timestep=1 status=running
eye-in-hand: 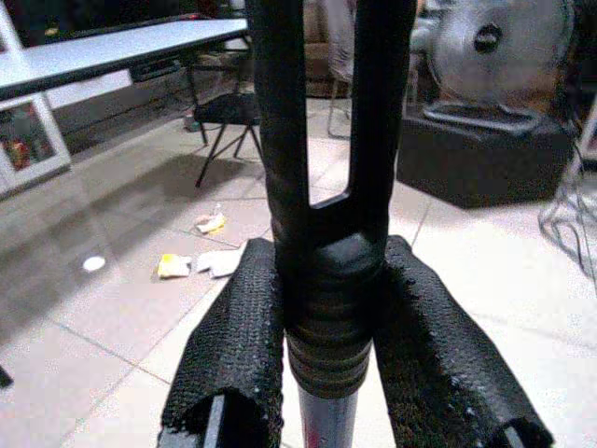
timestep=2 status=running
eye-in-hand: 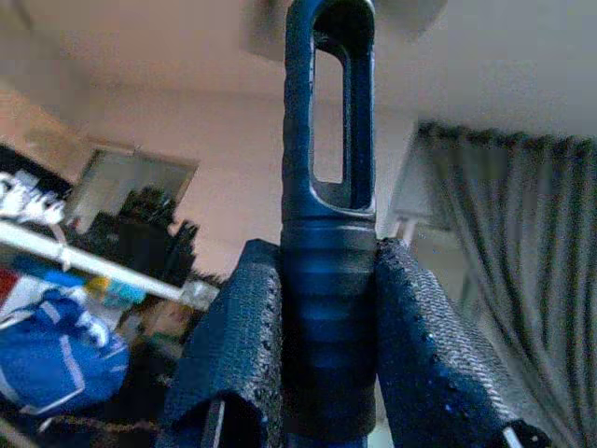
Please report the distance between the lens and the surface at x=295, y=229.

3.3in.

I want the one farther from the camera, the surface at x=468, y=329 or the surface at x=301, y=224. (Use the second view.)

The surface at x=301, y=224.

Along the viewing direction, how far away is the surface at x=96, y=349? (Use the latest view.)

34.0in.

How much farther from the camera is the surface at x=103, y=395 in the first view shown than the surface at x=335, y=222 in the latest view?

33.0in.

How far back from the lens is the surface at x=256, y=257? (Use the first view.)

3.2in.

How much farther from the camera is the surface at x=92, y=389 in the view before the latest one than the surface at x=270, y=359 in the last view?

34.5in.

